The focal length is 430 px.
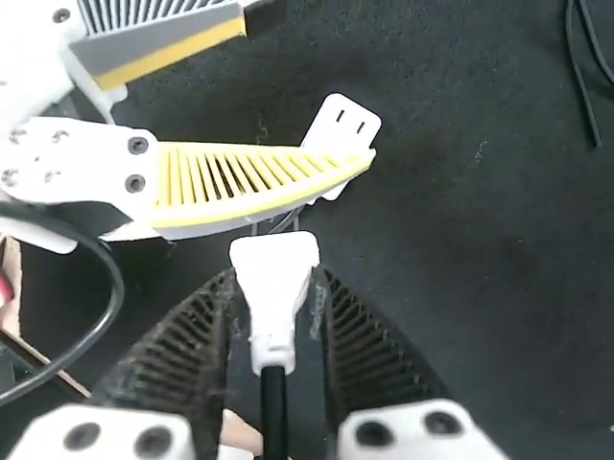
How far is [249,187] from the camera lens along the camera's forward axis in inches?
4.84

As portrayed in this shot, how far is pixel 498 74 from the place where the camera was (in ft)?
0.770

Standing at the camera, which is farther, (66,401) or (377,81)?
(66,401)

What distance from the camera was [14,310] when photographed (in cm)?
25.9

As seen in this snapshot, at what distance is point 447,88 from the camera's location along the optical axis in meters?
0.236

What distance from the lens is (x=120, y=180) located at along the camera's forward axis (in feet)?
0.391

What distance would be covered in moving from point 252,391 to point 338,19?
0.224 m

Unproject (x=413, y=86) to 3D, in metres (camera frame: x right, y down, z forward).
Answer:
(0.060, -0.075, 0.235)

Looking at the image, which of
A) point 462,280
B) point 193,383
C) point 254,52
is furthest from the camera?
point 462,280

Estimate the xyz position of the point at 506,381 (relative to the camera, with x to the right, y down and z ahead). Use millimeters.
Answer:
(132, 100, 281)

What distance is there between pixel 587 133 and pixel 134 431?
268 mm

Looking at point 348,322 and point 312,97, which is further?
point 312,97

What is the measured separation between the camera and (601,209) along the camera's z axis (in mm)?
255

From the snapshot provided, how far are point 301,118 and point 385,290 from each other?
113 mm

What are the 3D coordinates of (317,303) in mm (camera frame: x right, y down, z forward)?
(5, 22, 124)

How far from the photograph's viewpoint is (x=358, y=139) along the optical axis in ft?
0.779

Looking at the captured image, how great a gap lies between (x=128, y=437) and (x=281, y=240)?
0.240 feet

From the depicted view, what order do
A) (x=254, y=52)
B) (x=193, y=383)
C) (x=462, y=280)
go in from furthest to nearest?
(x=462, y=280) > (x=254, y=52) > (x=193, y=383)

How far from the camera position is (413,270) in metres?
0.261

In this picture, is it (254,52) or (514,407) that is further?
(514,407)

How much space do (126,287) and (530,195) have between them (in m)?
0.241

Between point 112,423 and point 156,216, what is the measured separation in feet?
0.179

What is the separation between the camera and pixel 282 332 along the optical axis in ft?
0.395
